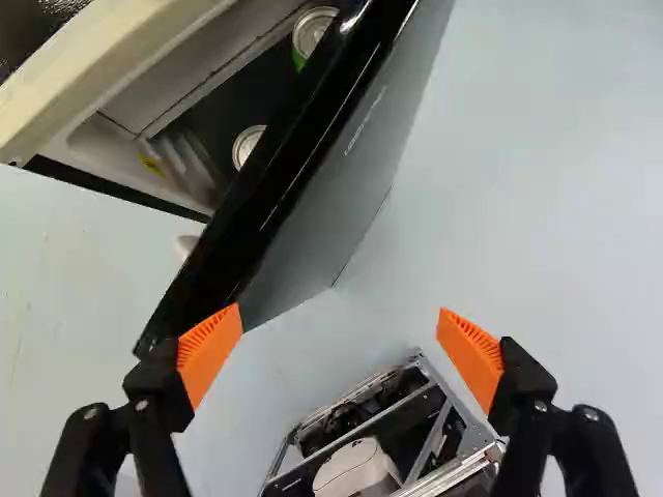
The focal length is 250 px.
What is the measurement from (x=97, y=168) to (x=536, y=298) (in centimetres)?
117.4

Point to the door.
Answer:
(338, 197)

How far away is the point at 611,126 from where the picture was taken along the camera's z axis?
2.958 feet

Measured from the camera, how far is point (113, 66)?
0.183 meters

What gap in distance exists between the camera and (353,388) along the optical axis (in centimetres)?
85.4

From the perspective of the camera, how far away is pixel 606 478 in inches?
2.96

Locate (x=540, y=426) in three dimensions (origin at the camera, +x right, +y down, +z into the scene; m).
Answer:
(0.078, 0.065, 0.095)

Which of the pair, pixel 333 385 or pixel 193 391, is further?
pixel 333 385

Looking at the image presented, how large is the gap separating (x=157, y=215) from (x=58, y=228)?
1.591 feet

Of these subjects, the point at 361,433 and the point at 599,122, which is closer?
the point at 361,433

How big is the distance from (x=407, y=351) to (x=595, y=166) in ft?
3.226

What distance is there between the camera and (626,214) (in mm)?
882

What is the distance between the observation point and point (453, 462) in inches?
14.61

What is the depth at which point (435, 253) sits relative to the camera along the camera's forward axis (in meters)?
0.922

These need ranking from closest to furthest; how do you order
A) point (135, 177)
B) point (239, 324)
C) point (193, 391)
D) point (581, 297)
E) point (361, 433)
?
1. point (193, 391)
2. point (239, 324)
3. point (135, 177)
4. point (361, 433)
5. point (581, 297)

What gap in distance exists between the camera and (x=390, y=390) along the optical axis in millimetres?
805

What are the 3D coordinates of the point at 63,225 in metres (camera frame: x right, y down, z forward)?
(-1.203, -0.147, 1.040)

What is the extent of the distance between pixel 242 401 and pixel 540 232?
1.265 metres
